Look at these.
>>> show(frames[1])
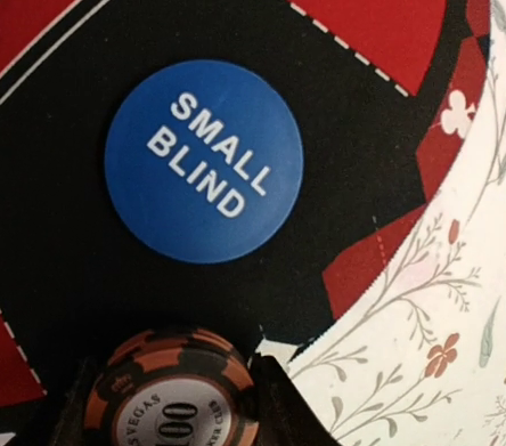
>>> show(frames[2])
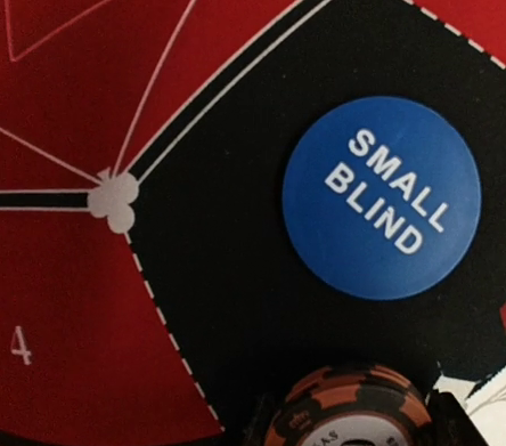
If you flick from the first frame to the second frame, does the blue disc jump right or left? right
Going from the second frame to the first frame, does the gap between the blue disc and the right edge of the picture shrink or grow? grow
